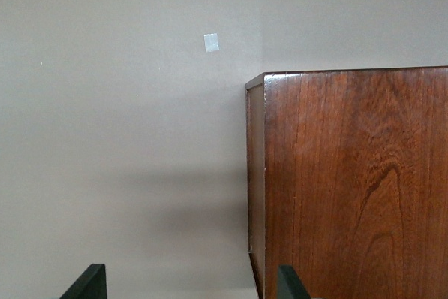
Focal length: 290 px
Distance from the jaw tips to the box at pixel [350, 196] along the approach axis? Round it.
Around 20 cm to go.
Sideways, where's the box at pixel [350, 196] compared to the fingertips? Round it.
My estimate is 18 cm right.
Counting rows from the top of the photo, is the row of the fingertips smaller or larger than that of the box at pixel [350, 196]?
The row number is larger for the fingertips.
